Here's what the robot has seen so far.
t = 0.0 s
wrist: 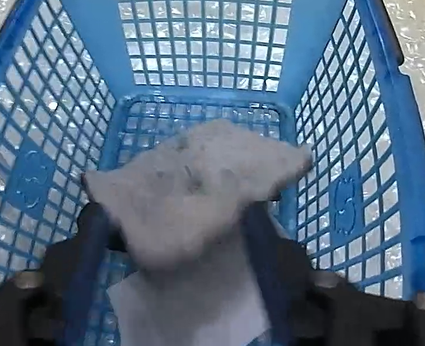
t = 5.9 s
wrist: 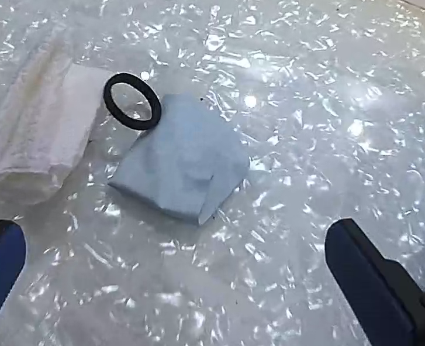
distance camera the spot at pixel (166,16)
Approximately 30.7 cm.

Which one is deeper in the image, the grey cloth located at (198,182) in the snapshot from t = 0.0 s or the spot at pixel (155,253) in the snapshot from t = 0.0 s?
The grey cloth located at (198,182) in the snapshot from t = 0.0 s is more distant.

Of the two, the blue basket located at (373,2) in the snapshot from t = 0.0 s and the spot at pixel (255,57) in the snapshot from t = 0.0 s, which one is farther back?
The spot at pixel (255,57) in the snapshot from t = 0.0 s, it's more distant.

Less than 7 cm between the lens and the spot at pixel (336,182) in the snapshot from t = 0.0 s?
no

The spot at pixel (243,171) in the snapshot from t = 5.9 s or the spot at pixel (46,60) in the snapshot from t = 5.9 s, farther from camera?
The spot at pixel (243,171) in the snapshot from t = 5.9 s is deeper.

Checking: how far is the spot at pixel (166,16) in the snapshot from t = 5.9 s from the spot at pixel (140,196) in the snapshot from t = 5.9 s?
My estimate is 17.7 cm.

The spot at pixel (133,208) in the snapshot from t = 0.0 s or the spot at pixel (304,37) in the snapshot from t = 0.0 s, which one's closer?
I'd say the spot at pixel (133,208) in the snapshot from t = 0.0 s.

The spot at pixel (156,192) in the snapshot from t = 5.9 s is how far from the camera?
The depth is 23.4 cm.

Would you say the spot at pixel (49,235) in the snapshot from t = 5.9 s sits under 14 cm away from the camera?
no

